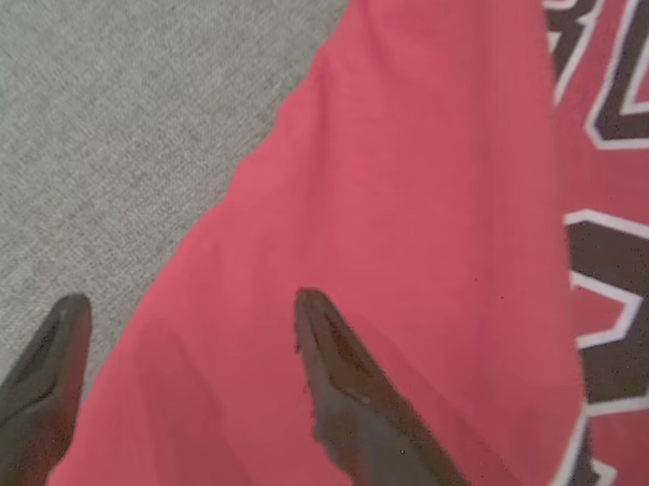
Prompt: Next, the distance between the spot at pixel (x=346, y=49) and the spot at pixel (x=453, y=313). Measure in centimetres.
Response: 6.5 centimetres.

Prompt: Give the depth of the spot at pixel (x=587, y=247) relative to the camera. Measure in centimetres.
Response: 13.4 centimetres.

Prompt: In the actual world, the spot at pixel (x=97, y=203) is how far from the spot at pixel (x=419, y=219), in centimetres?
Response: 8.1 centimetres.

